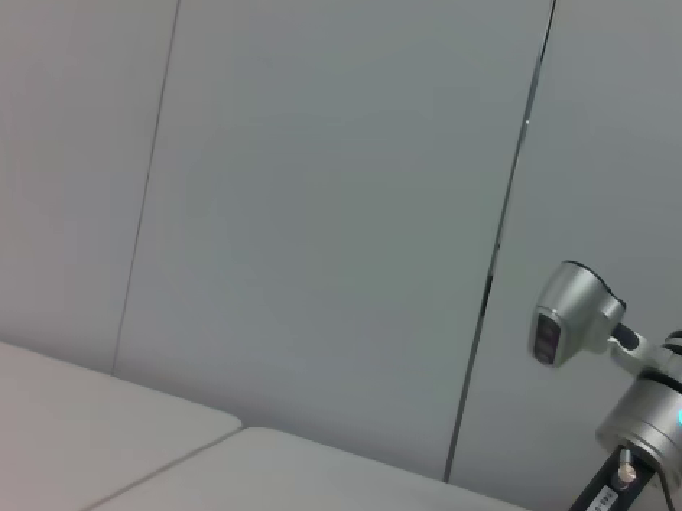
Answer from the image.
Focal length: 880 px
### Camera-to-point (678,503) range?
Point (678,503) sits about 0.821 meters away.

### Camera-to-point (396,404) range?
Point (396,404) sits about 0.888 meters away.

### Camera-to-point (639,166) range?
Point (639,166) sits about 0.804 meters away.

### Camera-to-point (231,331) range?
Point (231,331) sits about 0.934 meters away.

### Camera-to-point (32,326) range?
Point (32,326) sits about 1.002 meters away.

